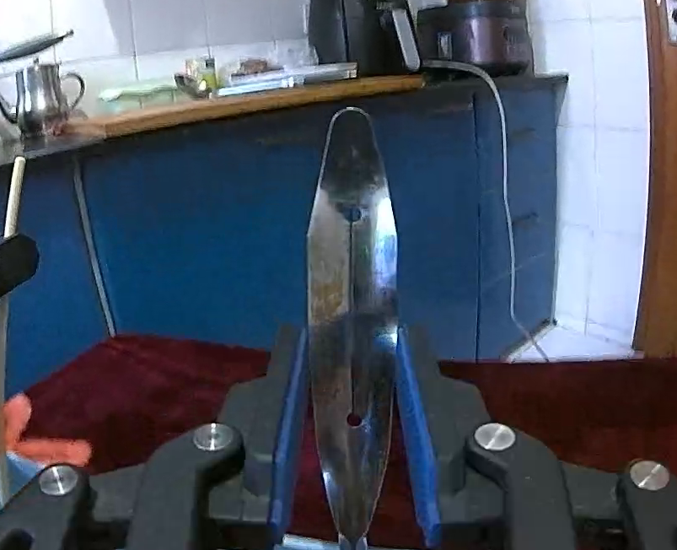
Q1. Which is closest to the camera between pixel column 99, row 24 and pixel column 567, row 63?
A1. pixel column 99, row 24

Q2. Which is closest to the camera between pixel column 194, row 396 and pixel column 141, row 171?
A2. pixel column 194, row 396

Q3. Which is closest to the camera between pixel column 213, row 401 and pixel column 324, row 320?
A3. pixel column 324, row 320

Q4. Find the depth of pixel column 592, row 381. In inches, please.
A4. 14.1 inches

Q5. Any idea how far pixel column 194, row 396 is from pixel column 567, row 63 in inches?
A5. 51.9 inches

